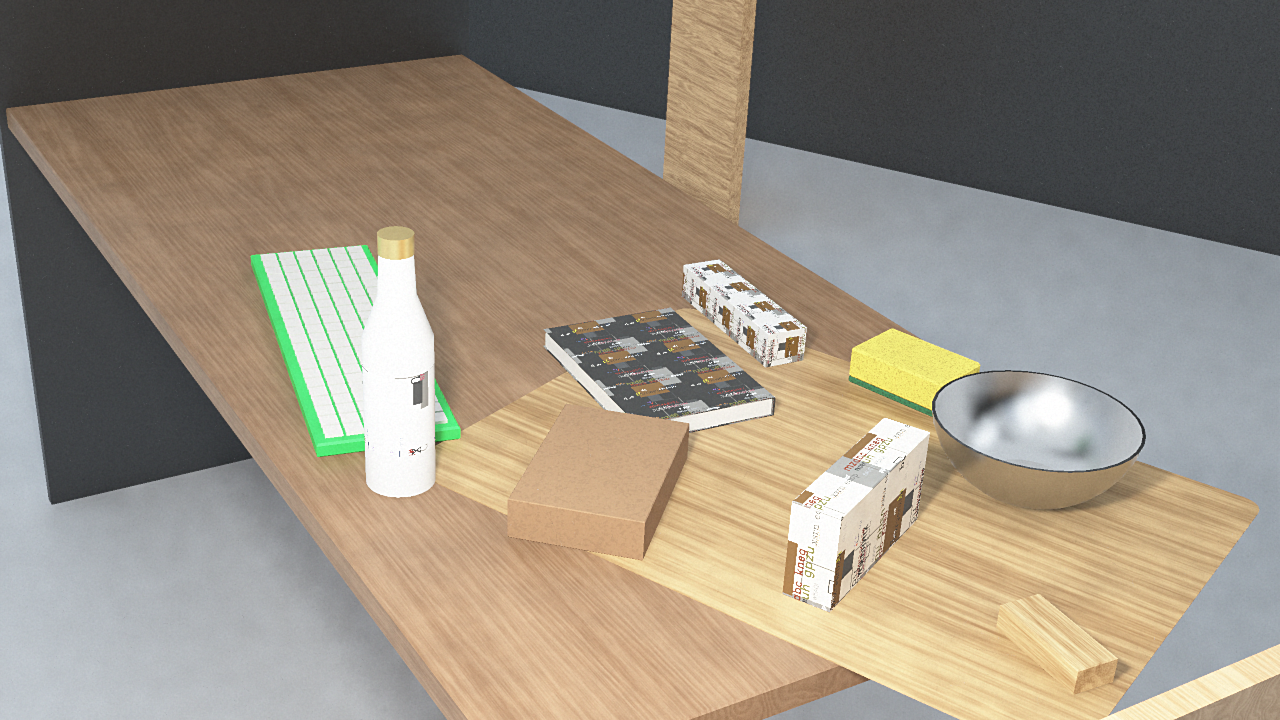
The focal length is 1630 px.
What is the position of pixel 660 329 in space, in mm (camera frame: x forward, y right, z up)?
(1664, 21, 31)

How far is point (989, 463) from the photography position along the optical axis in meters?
1.37

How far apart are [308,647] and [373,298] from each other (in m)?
0.72

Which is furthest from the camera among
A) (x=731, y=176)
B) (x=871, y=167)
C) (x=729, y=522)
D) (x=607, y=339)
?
(x=871, y=167)

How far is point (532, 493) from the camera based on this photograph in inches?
52.62

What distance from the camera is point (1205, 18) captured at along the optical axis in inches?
139.99

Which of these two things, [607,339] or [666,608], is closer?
[666,608]

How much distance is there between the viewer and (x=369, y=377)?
1349 millimetres

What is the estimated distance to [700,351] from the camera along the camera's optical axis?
1.62m

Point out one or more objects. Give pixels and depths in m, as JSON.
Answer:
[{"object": "box", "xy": [854, 513], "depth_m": 1.254}]

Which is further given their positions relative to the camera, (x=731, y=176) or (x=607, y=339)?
(x=731, y=176)

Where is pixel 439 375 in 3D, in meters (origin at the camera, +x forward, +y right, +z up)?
(1.596, -0.196, -0.015)

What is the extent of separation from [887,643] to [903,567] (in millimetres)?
108

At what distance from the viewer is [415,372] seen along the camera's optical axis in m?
1.34

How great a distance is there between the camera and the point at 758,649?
122.6 cm

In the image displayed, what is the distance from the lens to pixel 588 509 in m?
1.32

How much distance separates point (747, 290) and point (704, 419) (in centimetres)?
24.1

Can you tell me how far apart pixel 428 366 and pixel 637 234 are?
632 millimetres
